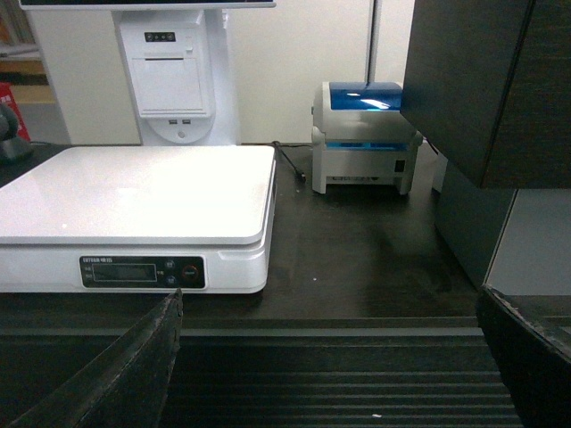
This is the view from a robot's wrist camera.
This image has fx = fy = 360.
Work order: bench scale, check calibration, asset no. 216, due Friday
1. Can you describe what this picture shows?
A white, flat-topped device with a small display panel sits on a dark surface, with a white machine with a blue curved top and other equipment behind it, and dark gripper fingers at the lower edges.
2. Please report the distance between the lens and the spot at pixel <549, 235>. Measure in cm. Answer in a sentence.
The spot at pixel <549, 235> is at a depth of 35.7 centimetres.
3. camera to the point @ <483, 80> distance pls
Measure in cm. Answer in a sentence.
The estimated depth of the point @ <483, 80> from the camera is 28.2 centimetres.
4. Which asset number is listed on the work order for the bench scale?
Asset no. 216
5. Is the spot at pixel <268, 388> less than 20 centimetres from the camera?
no
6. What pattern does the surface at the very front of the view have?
It has dark, horizontal ridges or stripes running across it.
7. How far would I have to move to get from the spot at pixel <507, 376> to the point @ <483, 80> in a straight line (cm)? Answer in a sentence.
The point @ <483, 80> lies at a distance from the spot at pixel <507, 376> of about 26.4 centimetres.
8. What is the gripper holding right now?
Nothing, it's empty.
